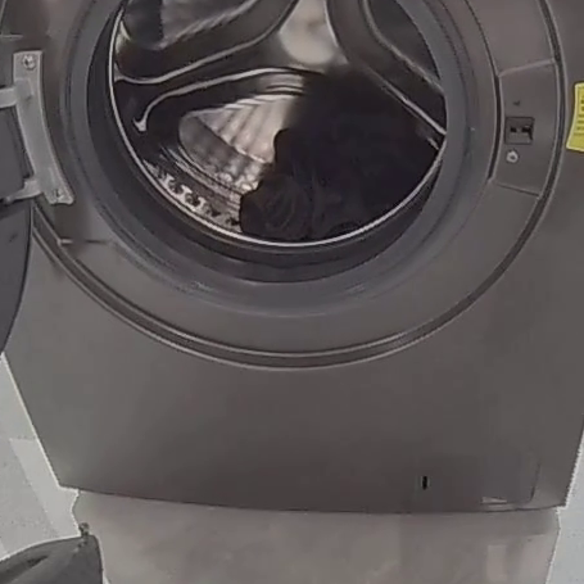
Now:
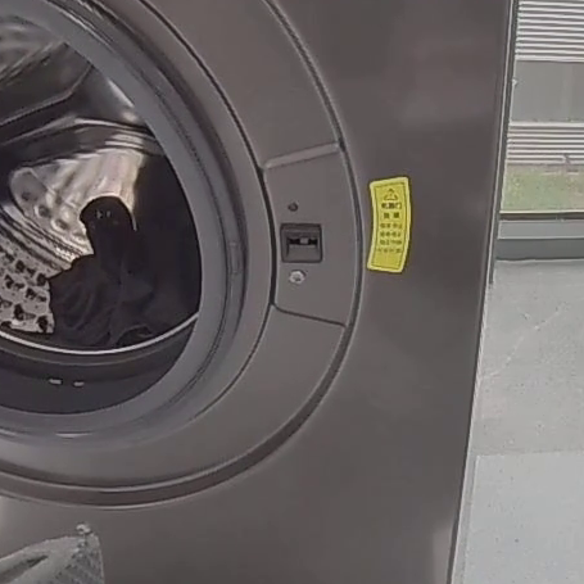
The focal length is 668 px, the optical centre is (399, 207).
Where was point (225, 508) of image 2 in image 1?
[418, 363]
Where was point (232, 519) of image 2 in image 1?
[422, 373]
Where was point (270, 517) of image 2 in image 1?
[453, 370]
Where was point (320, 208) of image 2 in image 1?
[535, 105]
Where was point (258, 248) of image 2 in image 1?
[485, 135]
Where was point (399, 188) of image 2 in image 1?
out of view
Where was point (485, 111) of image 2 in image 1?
out of view
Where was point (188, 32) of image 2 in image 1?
out of view
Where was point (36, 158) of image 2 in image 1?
[215, 101]
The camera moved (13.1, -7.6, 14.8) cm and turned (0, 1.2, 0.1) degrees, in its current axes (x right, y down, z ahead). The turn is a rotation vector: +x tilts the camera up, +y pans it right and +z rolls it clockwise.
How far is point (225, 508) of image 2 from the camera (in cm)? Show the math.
Match in image 1: (418, 363)
Lens distortion: too large to triangulate
Depth by eye ≈ 45.0 cm
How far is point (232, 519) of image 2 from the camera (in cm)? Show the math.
Match in image 1: (422, 373)
Lens distortion: too large to triangulate
Depth by eye ≈ 45.6 cm
